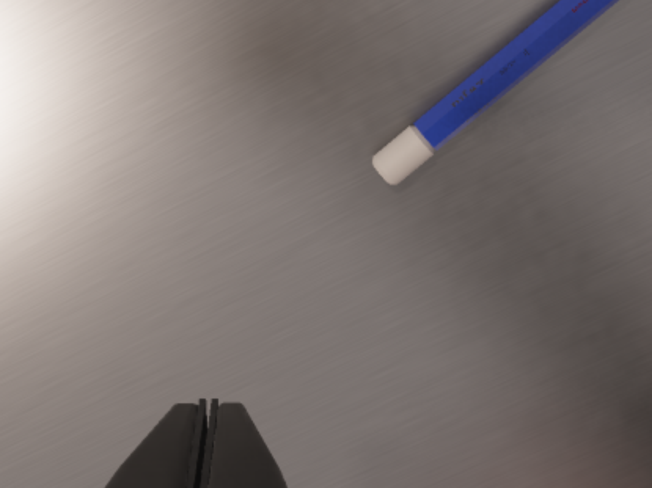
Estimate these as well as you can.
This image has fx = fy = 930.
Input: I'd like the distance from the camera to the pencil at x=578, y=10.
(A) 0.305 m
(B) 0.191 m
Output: (B) 0.191 m
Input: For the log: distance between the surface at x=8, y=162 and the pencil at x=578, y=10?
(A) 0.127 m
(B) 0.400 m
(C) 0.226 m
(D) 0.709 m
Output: (A) 0.127 m
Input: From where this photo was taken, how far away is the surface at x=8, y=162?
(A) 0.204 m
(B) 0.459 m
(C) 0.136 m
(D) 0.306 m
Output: (A) 0.204 m
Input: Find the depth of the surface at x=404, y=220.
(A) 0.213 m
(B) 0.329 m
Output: (A) 0.213 m
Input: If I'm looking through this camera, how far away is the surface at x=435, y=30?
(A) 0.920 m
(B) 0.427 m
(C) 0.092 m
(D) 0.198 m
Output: (D) 0.198 m
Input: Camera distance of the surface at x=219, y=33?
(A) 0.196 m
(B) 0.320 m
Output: (A) 0.196 m
